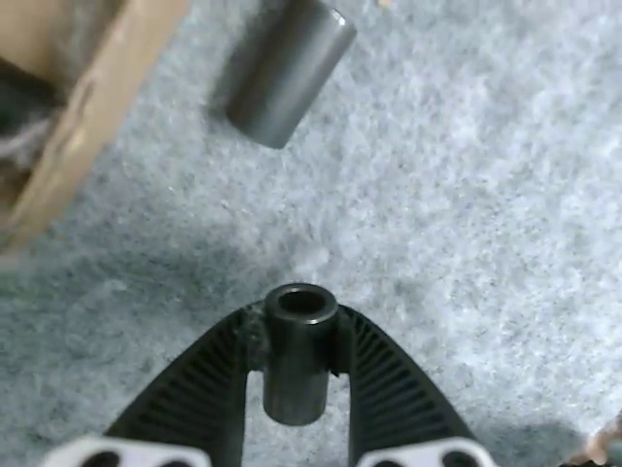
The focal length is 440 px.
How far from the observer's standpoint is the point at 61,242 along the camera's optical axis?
141 mm

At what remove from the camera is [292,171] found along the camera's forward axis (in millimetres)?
130

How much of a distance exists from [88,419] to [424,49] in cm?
18.1

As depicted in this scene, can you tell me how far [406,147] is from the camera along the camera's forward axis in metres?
0.127

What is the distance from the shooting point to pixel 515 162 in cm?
13.1

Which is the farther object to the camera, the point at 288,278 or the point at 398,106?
the point at 288,278

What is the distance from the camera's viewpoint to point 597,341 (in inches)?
6.34

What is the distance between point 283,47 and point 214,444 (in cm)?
8.5

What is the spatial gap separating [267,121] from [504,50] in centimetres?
6.6

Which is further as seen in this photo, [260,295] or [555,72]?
[260,295]

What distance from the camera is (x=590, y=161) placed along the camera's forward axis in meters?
0.132

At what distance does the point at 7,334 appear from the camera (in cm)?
15.7

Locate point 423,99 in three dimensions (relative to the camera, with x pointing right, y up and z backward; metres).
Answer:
(0.028, 0.037, -0.122)

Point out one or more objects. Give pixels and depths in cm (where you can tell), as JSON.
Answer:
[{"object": "dark sleeve", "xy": [296, 369], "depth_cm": 11.3}, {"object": "cardboard box", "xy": [83, 135]}]

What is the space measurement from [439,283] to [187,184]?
88 mm

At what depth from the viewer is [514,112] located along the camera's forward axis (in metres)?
0.124

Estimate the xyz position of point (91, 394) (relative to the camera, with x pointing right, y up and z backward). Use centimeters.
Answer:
(-8.8, -6.1, -16.7)
